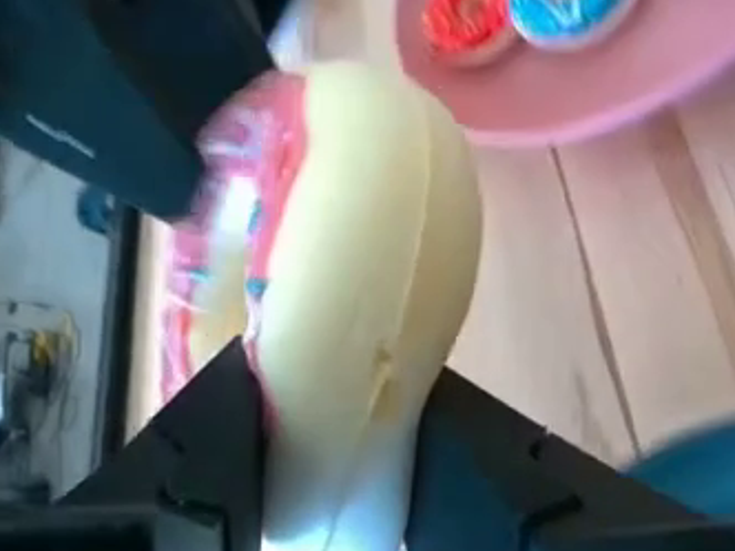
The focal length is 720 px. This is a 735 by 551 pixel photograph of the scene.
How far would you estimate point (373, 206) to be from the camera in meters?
0.086

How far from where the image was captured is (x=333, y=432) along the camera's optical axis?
0.083m

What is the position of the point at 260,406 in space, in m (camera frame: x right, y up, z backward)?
(-0.013, -0.015, -0.085)

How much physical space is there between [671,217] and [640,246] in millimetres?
13

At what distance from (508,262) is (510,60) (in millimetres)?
88

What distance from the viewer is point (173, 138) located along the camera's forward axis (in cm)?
10.7

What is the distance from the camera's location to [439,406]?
0.086 metres

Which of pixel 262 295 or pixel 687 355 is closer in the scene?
pixel 262 295

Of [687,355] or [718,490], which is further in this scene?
[687,355]

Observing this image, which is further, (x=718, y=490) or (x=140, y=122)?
(x=718, y=490)

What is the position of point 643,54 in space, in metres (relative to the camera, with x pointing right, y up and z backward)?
(0.096, 0.079, -0.266)

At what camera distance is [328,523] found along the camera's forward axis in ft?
0.296

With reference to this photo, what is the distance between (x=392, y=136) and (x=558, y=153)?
8.24 inches

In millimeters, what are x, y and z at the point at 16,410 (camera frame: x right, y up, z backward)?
(-1676, -649, -3248)

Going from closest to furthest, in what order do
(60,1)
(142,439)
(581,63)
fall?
(142,439) < (60,1) < (581,63)

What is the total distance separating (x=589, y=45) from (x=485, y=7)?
50 millimetres

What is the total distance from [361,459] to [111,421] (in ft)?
1.521

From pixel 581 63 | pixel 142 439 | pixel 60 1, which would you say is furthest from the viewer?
pixel 581 63

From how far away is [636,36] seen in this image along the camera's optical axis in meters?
0.269

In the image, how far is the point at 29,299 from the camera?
135.38 inches

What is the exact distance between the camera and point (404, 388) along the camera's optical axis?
8.7 cm

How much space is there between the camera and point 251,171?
10.6 cm

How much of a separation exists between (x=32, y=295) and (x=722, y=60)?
3.698m
